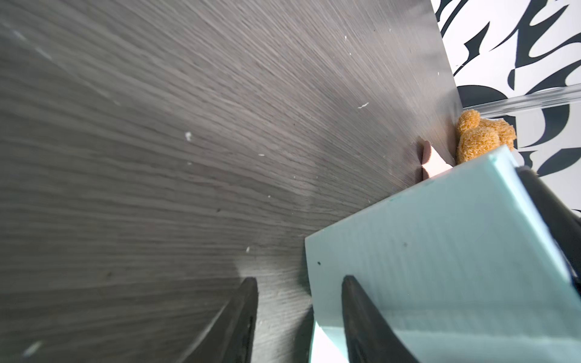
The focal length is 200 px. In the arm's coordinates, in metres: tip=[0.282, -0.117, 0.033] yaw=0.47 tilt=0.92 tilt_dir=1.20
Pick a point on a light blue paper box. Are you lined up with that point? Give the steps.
Light blue paper box: at (451, 253)
Going straight down, the gripper lands at: (265, 276)
Offset right in the picture: about 0.020 m
Offset up in the picture: about 0.022 m
Picture right, in the arm's axes = (cos(yaw), sin(yaw)) = (cos(0.47), sin(0.47)) = (0.892, 0.453)
Picture up, in the arm's axes = (-sin(yaw), cos(yaw)) = (-0.453, 0.892)
Move = offset right * picture right + offset up * picture up = 0.020 * (0.892, 0.453) + 0.022 * (-0.453, 0.892) = (0.008, 0.029) m
Goal = tip + move = (0.282, -0.117) + (0.008, 0.029) = (0.290, -0.088) m
Length of the move = sqrt(0.008^2 + 0.029^2) = 0.030 m
Lined up (within 0.02 m)? 0.030 >= 0.02, so no
